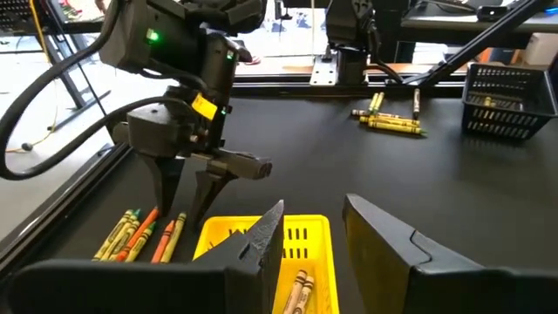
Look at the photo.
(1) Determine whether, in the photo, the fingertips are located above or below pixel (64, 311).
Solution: Above
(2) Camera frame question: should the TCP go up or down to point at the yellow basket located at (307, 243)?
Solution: Down
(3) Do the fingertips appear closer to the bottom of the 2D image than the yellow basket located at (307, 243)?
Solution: No
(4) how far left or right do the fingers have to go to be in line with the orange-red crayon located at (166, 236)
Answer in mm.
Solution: 140 mm left
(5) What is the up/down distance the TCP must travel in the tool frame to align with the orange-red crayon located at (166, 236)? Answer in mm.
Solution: 133 mm down
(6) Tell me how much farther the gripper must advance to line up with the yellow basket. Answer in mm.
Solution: 128 mm
